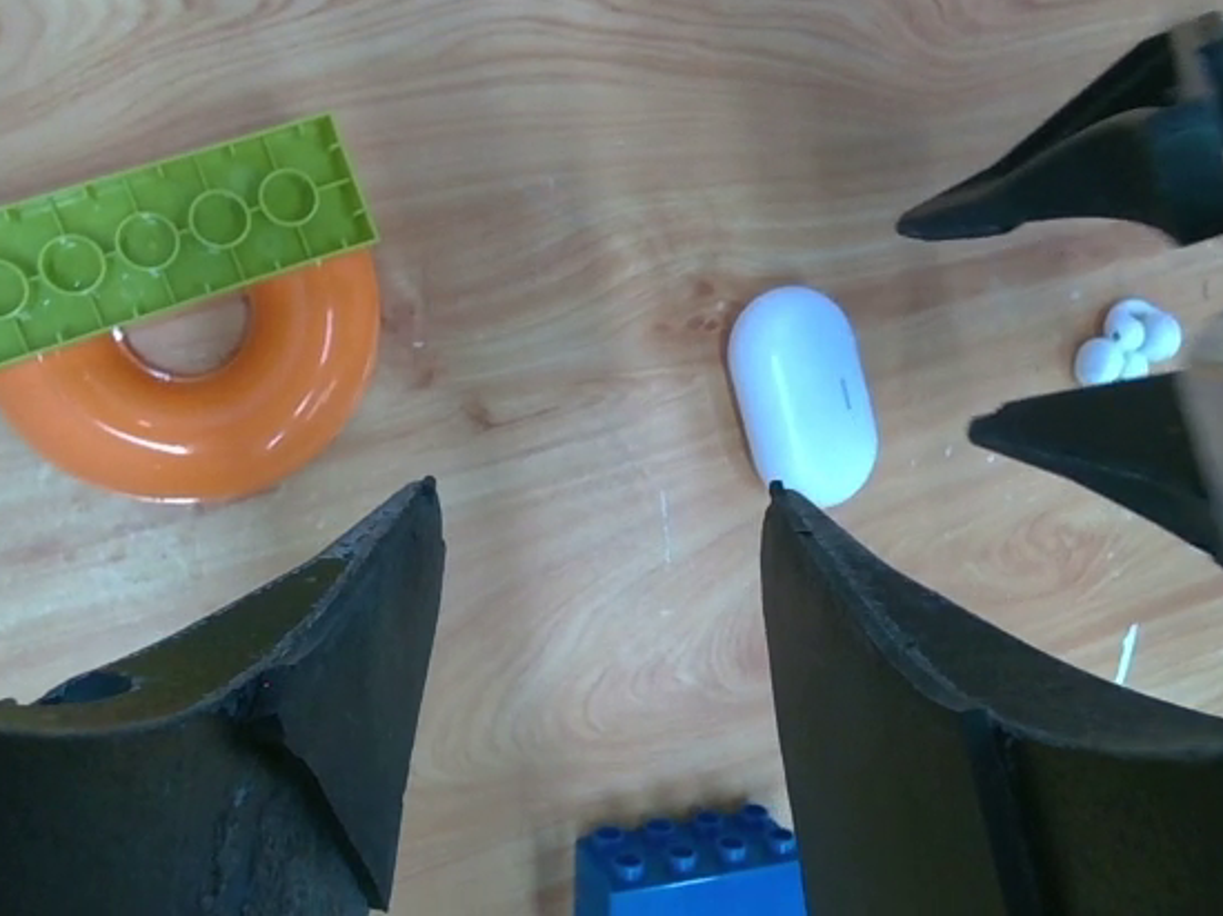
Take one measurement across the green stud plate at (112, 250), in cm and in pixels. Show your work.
Real span ~ 3.2 cm
Edges: (108, 177), (153, 314)
Apparent span = sqrt((153 - 108)**2 + (314 - 177)**2) = 144 px
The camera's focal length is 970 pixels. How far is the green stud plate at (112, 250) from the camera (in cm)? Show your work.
Distance = focal length * real span / apparent span = 970 * 3.2 / 144 = 21.6 cm
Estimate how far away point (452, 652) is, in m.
0.272
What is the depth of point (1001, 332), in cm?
33.3
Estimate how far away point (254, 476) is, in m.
0.241
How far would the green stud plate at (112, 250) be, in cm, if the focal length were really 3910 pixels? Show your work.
Distance = focal length * real span / apparent span = 3910 * 3.2 / 144 = 86.9 cm
